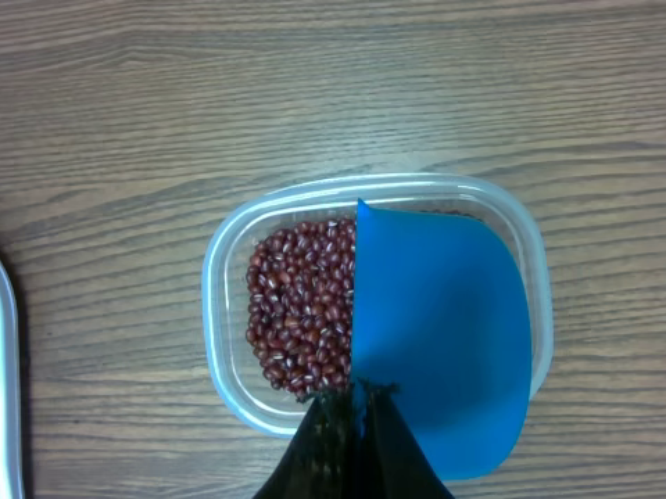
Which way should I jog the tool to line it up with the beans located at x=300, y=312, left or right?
left
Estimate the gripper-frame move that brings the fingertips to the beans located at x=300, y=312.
33 millimeters left, 51 millimeters down, 118 millimeters forward.
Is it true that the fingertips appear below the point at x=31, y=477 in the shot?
No.
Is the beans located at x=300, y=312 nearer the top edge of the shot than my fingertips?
Yes.
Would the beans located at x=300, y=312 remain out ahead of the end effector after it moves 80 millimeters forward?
Yes.
